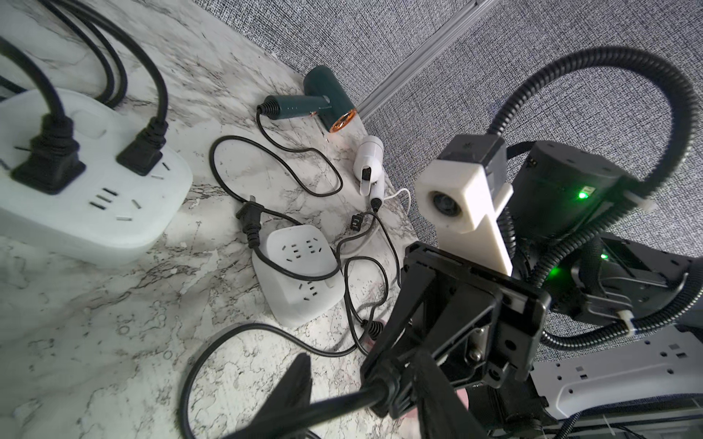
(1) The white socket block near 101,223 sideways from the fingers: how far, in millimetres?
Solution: left by 153
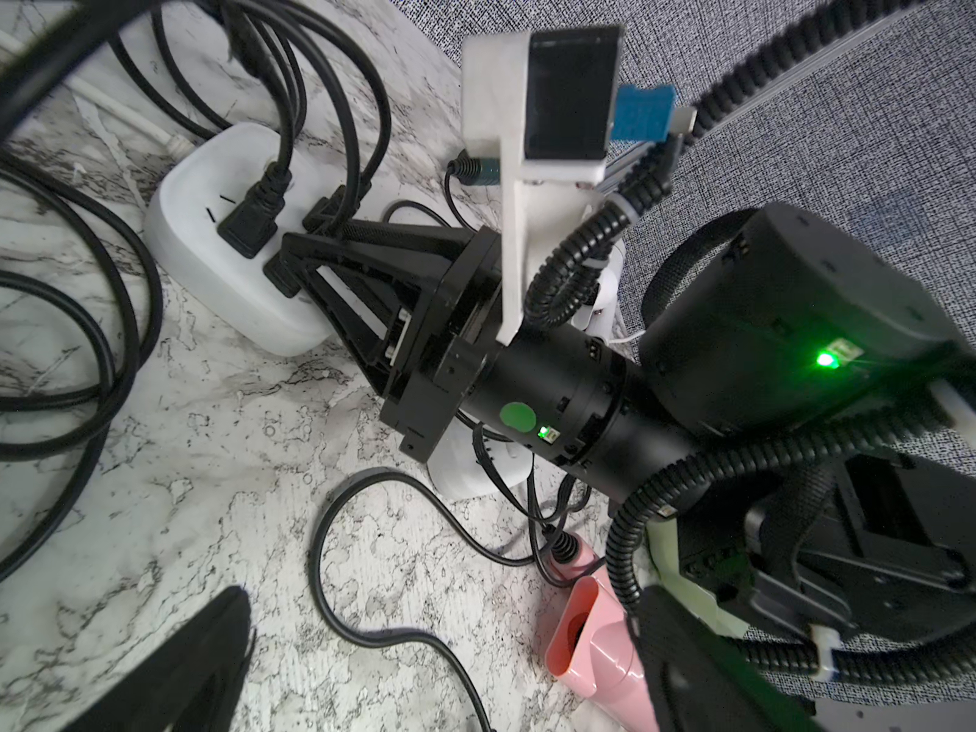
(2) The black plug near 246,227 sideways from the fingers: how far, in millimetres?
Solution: left by 82
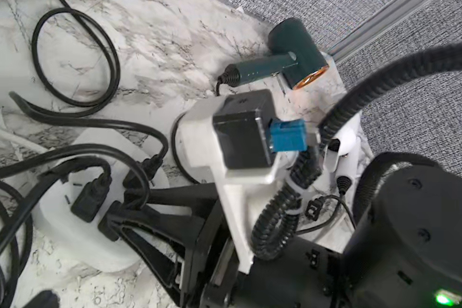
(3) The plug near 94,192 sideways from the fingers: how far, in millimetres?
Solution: left by 75
